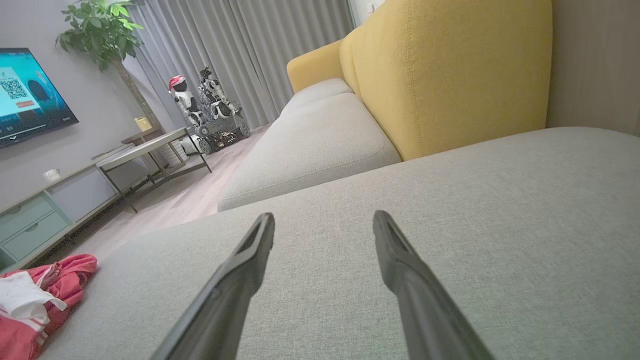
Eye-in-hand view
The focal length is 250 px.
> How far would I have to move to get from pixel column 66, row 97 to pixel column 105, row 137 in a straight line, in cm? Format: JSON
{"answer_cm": 49}
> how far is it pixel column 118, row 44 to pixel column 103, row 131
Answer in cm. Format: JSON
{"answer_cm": 104}
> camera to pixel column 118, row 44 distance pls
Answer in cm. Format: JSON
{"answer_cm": 271}
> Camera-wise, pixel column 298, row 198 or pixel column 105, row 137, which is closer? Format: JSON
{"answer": "pixel column 298, row 198"}
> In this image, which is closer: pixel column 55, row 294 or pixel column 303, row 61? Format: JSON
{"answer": "pixel column 55, row 294"}
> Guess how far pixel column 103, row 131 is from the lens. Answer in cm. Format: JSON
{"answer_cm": 265}
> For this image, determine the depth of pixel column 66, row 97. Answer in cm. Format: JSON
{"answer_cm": 234}
